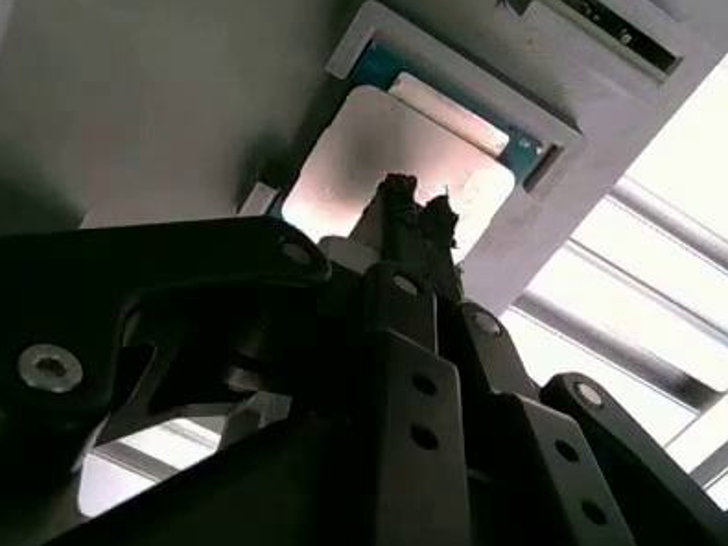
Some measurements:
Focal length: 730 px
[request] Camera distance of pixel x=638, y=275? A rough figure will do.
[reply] 8 inches
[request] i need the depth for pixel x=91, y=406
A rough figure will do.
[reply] 3 inches
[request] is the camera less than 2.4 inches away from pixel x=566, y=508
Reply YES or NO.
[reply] NO
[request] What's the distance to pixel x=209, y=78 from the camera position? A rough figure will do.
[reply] 7 inches
